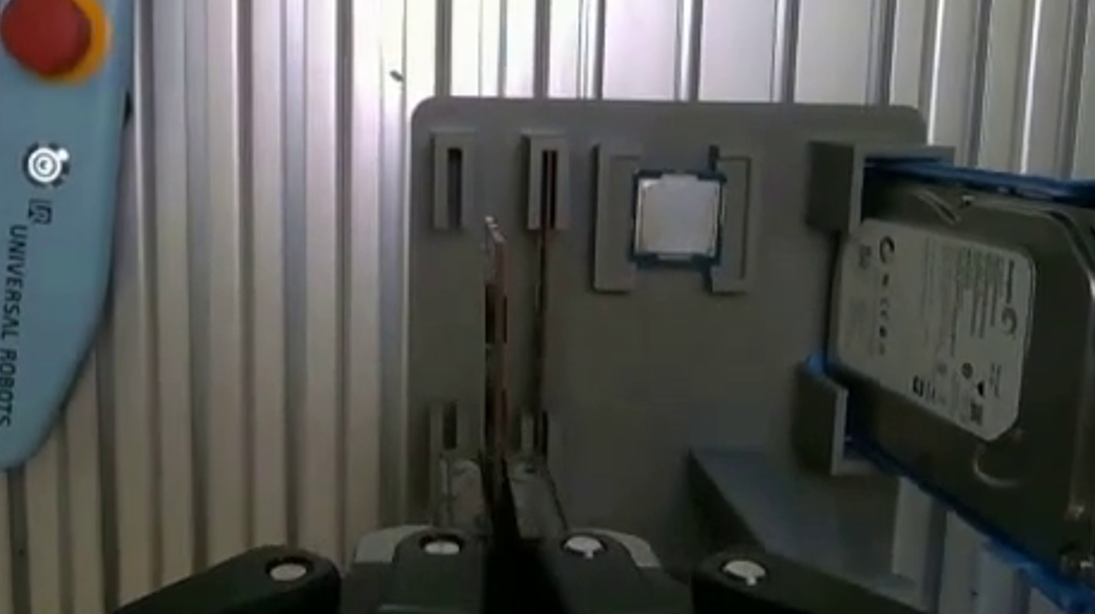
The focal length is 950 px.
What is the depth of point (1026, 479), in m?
0.27
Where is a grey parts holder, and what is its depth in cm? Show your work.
Position in the image: (673, 359)
Opposite edges: (658, 547), (669, 103)
Size in the image = √((669 - 658)² + (547 - 103)²) = 444 px
True size ≈ 18.5 cm
Distance from the camera = focal length × true size / size in the image = 950 × 18.5 / 444 = 39.6 cm
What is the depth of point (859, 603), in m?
0.11
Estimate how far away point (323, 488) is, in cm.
40.1
